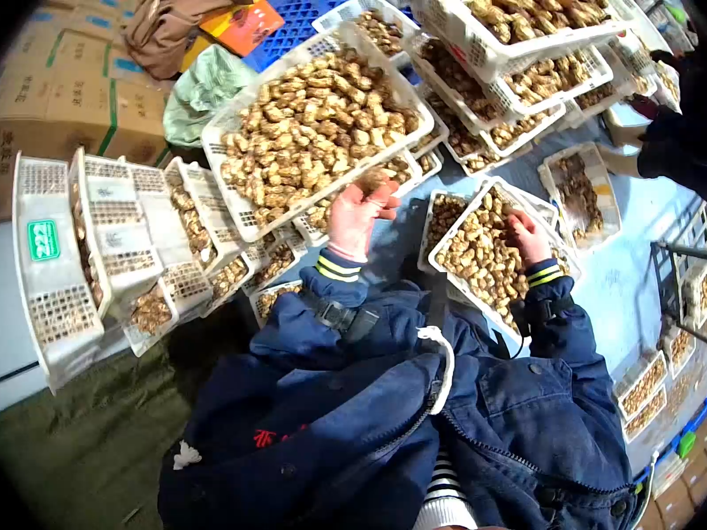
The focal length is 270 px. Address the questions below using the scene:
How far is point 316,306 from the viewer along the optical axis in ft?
1.18

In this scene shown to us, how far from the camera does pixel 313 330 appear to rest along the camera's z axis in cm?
34.2

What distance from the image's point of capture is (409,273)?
52.86 inches

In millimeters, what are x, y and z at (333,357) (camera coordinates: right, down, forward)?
(-27, 122, 343)

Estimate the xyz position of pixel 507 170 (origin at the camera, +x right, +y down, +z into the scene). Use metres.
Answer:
(0.701, -0.431, 1.042)

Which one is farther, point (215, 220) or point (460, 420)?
point (215, 220)

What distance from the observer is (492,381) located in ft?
0.70

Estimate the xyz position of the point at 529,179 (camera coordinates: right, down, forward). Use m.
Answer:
(0.849, -0.415, 1.066)

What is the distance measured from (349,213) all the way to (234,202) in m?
0.37

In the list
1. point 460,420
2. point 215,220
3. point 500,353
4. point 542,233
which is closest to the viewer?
point 460,420

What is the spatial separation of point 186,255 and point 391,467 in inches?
25.14

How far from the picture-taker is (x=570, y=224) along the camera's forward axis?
1.02m

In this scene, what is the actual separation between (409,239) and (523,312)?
2.945ft

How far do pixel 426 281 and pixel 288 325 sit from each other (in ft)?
3.60

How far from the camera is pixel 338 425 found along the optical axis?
15.9 cm

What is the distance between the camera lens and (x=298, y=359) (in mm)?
328

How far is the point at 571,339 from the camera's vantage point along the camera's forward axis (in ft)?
1.00

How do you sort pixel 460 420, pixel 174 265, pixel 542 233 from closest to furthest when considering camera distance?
1. pixel 460 420
2. pixel 542 233
3. pixel 174 265

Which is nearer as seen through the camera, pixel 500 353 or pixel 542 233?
pixel 542 233

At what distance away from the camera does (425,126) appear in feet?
1.45

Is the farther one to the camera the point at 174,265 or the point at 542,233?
the point at 174,265

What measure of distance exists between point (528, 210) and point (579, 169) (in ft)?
2.19

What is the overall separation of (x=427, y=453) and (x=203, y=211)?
720mm
